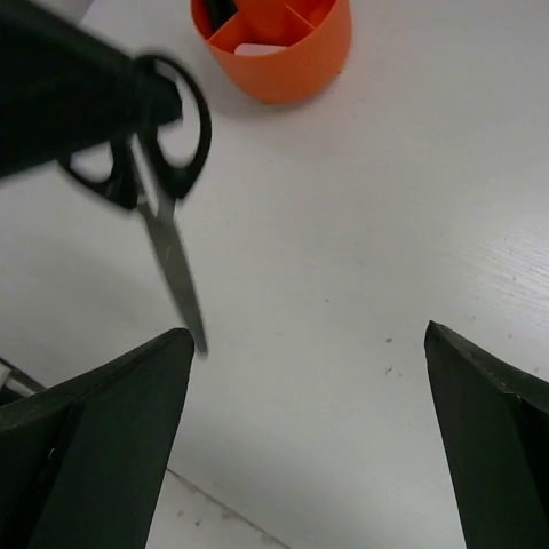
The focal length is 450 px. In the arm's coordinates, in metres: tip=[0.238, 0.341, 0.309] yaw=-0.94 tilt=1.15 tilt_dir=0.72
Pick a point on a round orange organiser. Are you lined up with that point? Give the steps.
Round orange organiser: at (273, 17)
Going straight down, the gripper lands at: (381, 378)
Error right in the picture: about -0.074 m
Error up in the picture: about 0.316 m
Picture right, in the arm's axes = (cos(yaw), sin(yaw)) = (cos(-0.94), sin(-0.94)) = (0.590, -0.808)
Picture up, in the arm's axes = (-sin(yaw), cos(yaw)) = (0.808, 0.590)
Move = error right * picture right + error up * picture up = -0.074 * (0.590, -0.808) + 0.316 * (0.808, 0.590) = (0.212, 0.246) m
Target = tip + move = (0.238, 0.341) + (0.212, 0.246) = (0.450, 0.587) m
Length of the move = sqrt(0.212^2 + 0.246^2) = 0.325 m
Lined up (within 0.02 m)? 0.325 >= 0.02, so no
